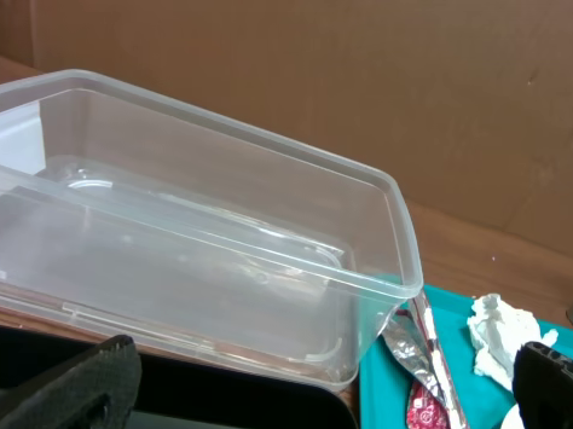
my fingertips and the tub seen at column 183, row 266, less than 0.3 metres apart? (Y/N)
Y
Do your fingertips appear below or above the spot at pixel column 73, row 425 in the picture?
above
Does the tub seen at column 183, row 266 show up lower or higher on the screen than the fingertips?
higher
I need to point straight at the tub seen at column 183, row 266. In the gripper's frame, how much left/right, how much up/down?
left 0.092 metres and down 0.065 metres
